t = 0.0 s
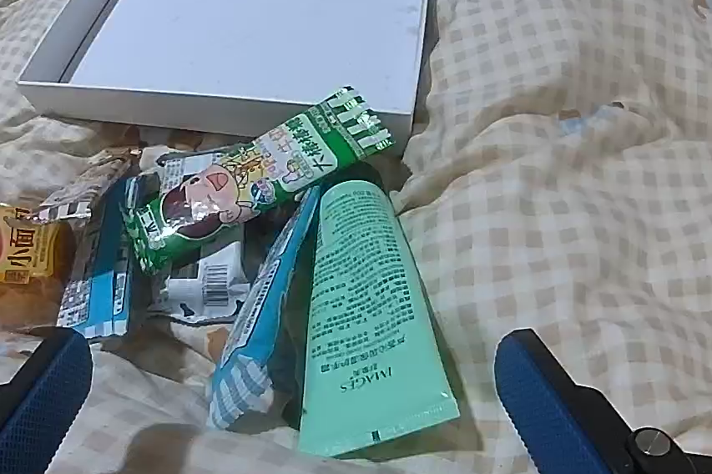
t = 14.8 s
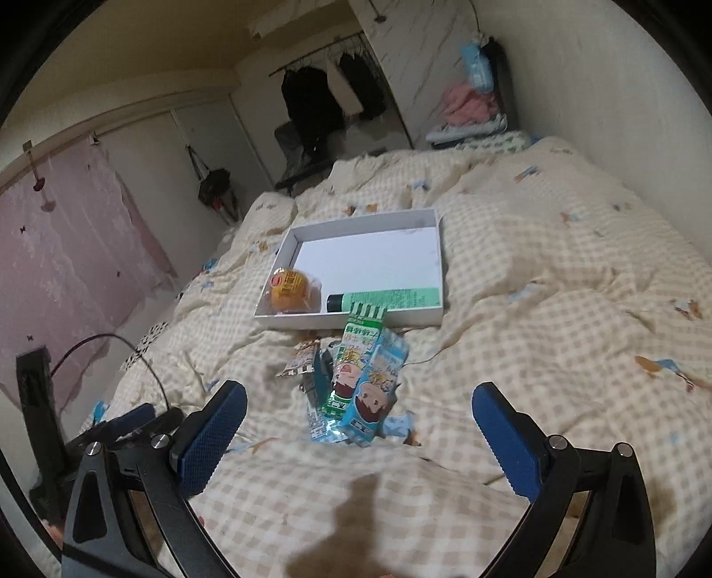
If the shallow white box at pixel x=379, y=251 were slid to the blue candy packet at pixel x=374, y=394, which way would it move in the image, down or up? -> down
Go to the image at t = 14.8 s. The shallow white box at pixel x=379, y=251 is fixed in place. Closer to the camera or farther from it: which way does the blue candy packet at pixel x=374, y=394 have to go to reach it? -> farther
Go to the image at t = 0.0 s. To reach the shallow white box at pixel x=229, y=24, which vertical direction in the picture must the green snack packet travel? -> up
